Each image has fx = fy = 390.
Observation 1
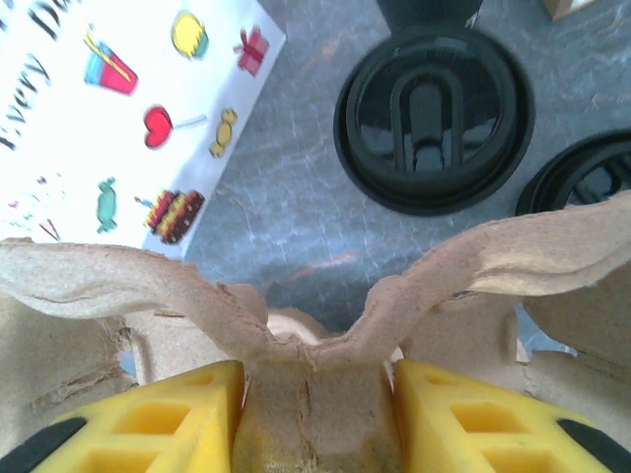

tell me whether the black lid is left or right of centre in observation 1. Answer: right
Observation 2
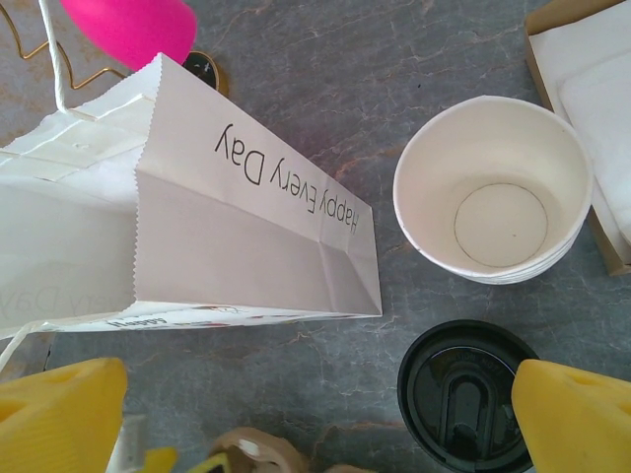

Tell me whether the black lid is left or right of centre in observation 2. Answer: right
